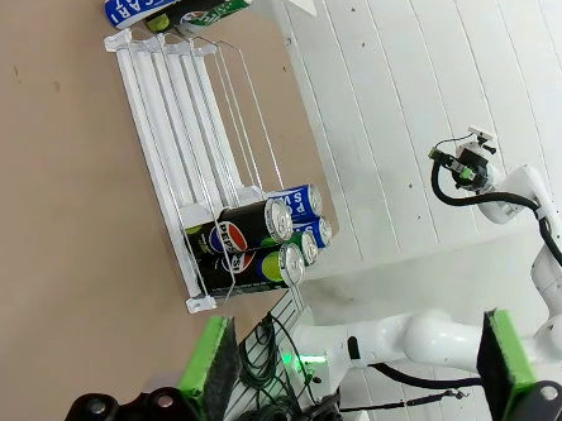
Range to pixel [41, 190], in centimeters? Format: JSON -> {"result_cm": 42.2}
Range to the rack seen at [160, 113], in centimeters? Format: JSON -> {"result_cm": 61.7}
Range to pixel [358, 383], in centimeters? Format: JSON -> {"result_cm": 235.8}
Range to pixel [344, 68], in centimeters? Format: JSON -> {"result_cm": 196.1}
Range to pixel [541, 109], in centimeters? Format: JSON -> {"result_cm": 168.3}
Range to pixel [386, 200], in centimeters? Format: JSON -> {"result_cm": 199.8}
